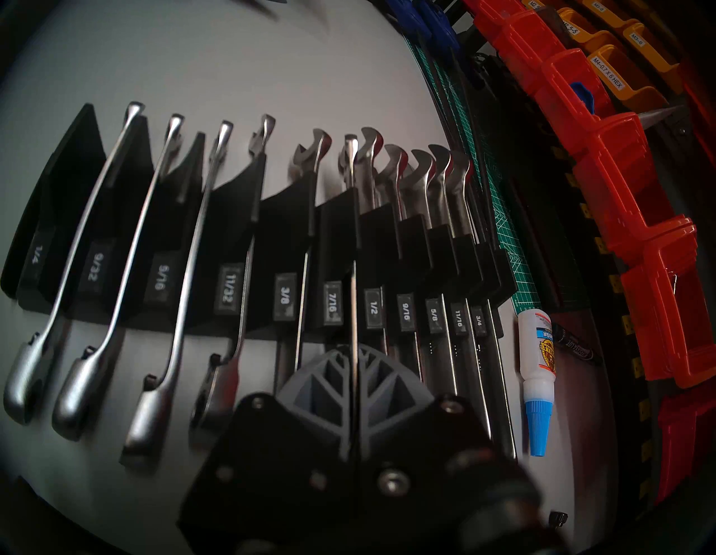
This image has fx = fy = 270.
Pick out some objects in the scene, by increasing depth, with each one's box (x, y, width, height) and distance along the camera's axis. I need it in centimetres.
white glue bottle: [518, 309, 38, 147], 18.6 cm
red plastic bin: [534, 49, 82, 110], 20.6 cm
black marker: [552, 321, 51, 45], 22.5 cm
green cutting mat: [406, 39, 135, 275], 24.0 cm
red plastic bin: [492, 10, 73, 86], 24.0 cm
blue handled tool: [385, 0, 47, 41], 33.6 cm
blue handled tool: [413, 0, 48, 66], 34.4 cm

